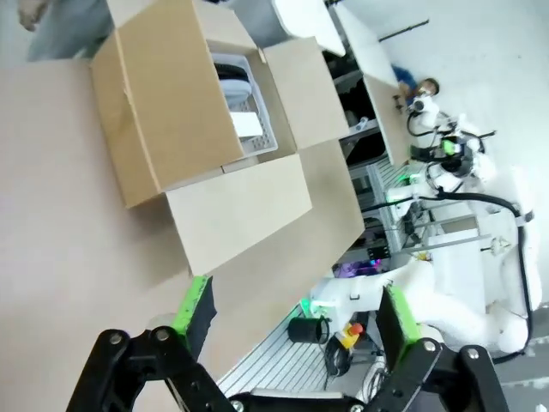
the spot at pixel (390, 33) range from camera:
105.9 inches
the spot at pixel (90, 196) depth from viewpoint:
15.5 inches
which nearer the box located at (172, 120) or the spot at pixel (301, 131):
the box located at (172, 120)
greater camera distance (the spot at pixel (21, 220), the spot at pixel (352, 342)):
the spot at pixel (352, 342)
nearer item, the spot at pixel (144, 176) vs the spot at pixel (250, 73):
the spot at pixel (144, 176)
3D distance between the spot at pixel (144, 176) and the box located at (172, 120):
3.4 inches
